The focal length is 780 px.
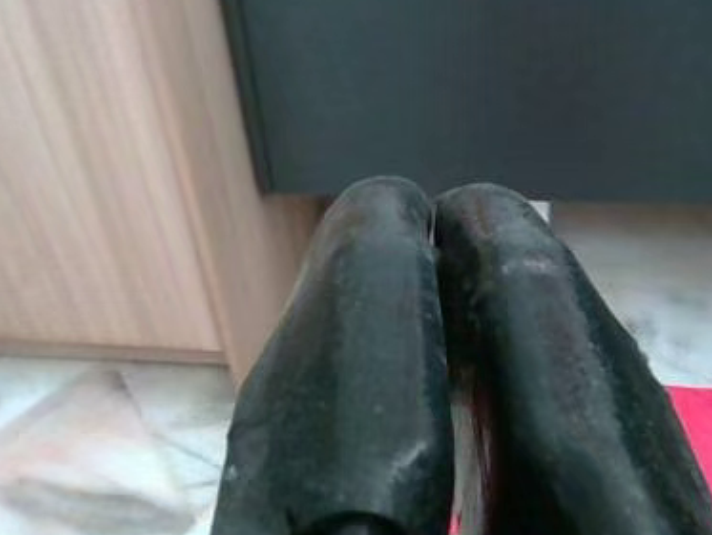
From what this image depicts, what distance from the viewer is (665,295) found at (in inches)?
43.64

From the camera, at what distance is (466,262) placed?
75 mm

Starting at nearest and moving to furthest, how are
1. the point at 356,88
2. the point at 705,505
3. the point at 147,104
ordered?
the point at 705,505, the point at 147,104, the point at 356,88

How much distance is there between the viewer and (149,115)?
0.755 m

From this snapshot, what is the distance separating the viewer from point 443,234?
3.30 inches

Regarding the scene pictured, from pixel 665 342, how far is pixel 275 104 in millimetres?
607

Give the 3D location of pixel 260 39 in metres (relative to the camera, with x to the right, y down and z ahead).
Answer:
(-0.109, -0.261, 0.863)

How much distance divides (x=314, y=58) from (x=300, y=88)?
0.044m

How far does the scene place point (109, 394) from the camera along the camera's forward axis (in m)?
1.055

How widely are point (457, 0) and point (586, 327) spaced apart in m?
0.803

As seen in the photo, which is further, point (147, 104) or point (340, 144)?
point (340, 144)

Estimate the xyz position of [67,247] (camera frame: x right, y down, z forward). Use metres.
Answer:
(-0.331, -0.025, 0.894)

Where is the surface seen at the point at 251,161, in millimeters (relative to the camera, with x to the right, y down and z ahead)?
(-133, -135, 966)

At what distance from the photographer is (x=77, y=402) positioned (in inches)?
41.25

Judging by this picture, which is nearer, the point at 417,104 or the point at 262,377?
the point at 262,377

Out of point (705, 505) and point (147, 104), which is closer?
point (705, 505)

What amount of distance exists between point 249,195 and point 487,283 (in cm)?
91.3

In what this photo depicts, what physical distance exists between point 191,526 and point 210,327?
0.224 meters

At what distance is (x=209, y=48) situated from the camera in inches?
32.63

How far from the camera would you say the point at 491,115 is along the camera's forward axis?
880mm

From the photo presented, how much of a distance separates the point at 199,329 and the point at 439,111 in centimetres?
39.1

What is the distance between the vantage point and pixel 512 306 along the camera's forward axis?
6.6cm

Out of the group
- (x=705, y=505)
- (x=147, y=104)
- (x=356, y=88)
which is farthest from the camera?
(x=356, y=88)
